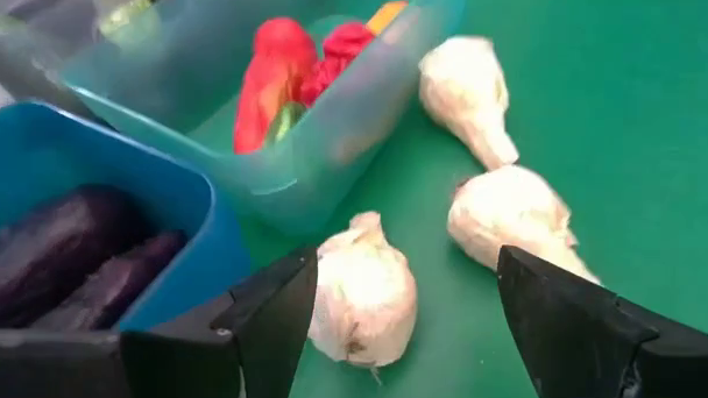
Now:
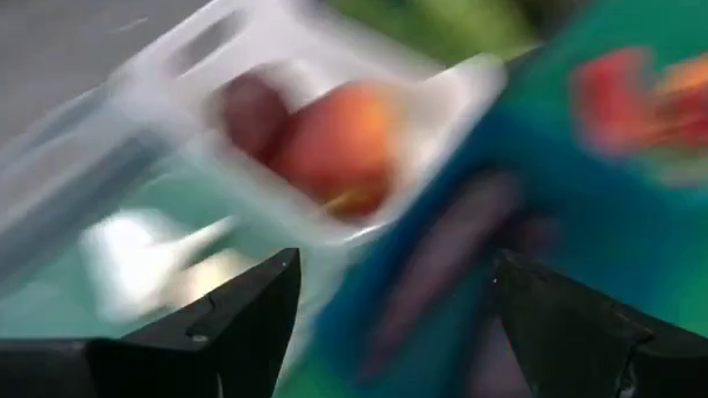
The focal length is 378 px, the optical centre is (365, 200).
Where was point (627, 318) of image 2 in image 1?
on the gripper
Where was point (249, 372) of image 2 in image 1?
on the gripper
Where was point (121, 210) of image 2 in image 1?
out of view
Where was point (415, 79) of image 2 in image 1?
out of view
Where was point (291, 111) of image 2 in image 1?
out of view
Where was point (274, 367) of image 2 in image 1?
on the gripper
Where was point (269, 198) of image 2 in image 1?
out of view
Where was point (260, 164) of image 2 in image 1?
out of view
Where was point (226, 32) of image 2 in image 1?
out of view
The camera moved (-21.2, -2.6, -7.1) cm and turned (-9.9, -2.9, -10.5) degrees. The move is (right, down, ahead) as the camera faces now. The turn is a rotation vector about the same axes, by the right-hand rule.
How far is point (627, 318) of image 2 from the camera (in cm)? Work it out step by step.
In image 1: it moves with the camera, so can't triangulate
Depth ≈ 6.7 cm
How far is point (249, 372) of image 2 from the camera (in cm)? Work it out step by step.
In image 1: it moves with the camera, so can't triangulate
Depth ≈ 7.2 cm
